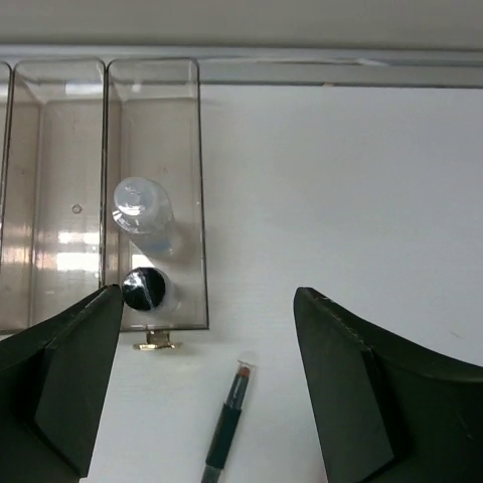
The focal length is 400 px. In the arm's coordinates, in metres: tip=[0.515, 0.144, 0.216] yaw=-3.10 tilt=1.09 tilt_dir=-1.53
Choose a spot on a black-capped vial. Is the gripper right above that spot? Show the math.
Black-capped vial: at (144, 289)
Spot straight below the gripper: (208, 318)
Gap right in the picture ≈ -0.041 m
Gap up in the picture ≈ 0.015 m
Picture right, in the arm's axes = (cos(yaw), sin(yaw)) = (cos(-3.10), sin(-3.10)) = (-0.999, -0.042)
Picture up, in the arm's axes = (-sin(yaw), cos(yaw)) = (0.042, -0.999)
Move = gap right × picture right + gap up × picture up = -0.041 × (-0.999, -0.042) + 0.015 × (0.042, -0.999) = (0.042, -0.013) m
New position = tip + move = (0.515, 0.144) + (0.042, -0.013) = (0.557, 0.131) m
Distance to move = √(0.042² + (-0.013)²) = 0.044 m
Lined up (within 0.02 m)? 0.044 ≥ 0.02, so no
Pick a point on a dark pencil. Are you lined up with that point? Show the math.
Dark pencil: at (227, 421)
Spot straight below the gripper: (208, 318)
Gap right in the picture ≈ 0.015 m
Gap up in the picture ≈ -0.083 m
Picture right, in the arm's axes = (cos(yaw), sin(yaw)) = (cos(-3.10), sin(-3.10)) = (-0.999, -0.042)
Picture up, in the arm's axes = (-sin(yaw), cos(yaw)) = (0.042, -0.999)
Move = gap right × picture right + gap up × picture up = 0.015 × (-0.999, -0.042) + (-0.083) × (0.042, -0.999) = (-0.018, 0.082) m
New position = tip + move = (0.515, 0.144) + (-0.018, 0.082) = (0.497, 0.226) m
Distance to move = √((-0.018)² + 0.082²) = 0.084 m
Lined up (within 0.02 m)? 0.084 ≥ 0.02, so no
